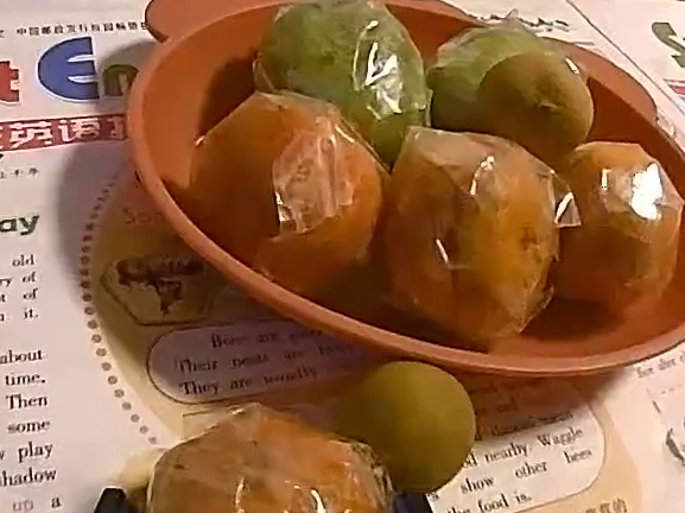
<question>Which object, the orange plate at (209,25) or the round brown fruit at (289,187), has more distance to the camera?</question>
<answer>the orange plate</answer>
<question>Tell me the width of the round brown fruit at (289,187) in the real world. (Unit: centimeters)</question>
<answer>4.0cm</answer>
